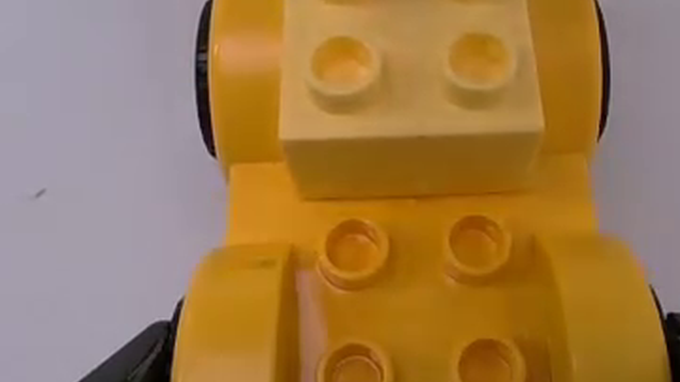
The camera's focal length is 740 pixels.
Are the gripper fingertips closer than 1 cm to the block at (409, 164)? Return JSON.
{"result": false}
